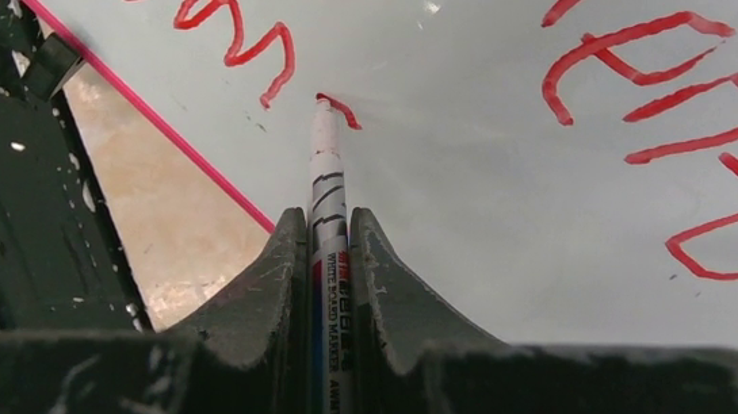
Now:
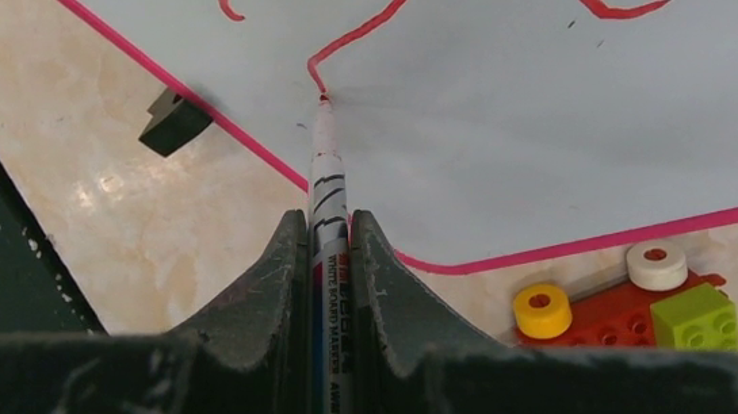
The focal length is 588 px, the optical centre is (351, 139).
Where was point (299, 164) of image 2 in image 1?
hidden
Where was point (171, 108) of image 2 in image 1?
hidden
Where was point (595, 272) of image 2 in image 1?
out of view
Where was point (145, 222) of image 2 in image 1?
hidden
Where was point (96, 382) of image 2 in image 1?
on the gripper
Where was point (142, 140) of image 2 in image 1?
hidden
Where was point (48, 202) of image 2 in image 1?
hidden
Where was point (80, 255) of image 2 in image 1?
hidden
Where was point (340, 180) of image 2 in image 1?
on the gripper
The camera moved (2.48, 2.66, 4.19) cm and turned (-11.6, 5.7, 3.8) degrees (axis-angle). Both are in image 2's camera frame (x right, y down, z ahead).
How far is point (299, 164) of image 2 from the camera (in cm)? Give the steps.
In image 1: hidden, so can't triangulate
Estimated depth ≈ 22.5 cm
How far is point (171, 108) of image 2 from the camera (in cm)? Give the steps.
In image 1: hidden, so can't triangulate
Estimated depth ≈ 21.1 cm
